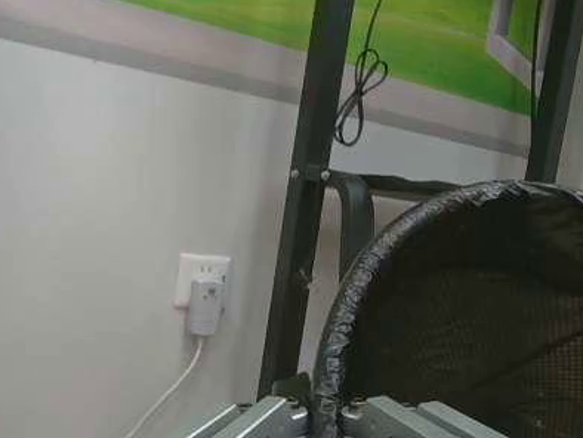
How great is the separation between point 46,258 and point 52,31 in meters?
0.300

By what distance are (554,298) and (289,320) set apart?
58.1cm

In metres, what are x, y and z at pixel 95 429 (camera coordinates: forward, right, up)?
(0.851, -0.294, -0.317)

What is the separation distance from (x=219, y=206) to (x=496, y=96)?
24.42 inches

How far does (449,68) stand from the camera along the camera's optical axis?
1.103 m

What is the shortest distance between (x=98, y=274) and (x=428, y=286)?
66.4 cm

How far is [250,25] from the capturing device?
0.905 metres

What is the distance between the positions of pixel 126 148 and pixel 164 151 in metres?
0.056

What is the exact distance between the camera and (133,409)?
2.877 ft

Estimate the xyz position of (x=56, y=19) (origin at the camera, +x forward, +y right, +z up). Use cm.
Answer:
(77.4, -30.6, 25.9)

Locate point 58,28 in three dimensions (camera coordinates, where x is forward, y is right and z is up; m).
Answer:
(0.775, -0.305, 0.248)

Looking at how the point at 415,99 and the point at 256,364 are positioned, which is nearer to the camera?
the point at 256,364

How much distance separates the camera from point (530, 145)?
1.115 m

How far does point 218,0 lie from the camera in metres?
0.876

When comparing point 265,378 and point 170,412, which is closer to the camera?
point 265,378

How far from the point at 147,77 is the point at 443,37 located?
55.9 cm

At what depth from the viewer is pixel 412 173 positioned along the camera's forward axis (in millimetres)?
1089

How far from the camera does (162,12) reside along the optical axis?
839mm

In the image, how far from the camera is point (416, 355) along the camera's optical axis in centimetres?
26.2

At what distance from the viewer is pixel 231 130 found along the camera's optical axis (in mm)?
909

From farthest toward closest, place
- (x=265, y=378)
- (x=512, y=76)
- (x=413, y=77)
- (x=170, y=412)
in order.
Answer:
(x=512, y=76) > (x=413, y=77) > (x=170, y=412) > (x=265, y=378)

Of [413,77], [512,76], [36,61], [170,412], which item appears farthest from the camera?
[512,76]

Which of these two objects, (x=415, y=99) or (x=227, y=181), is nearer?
(x=227, y=181)
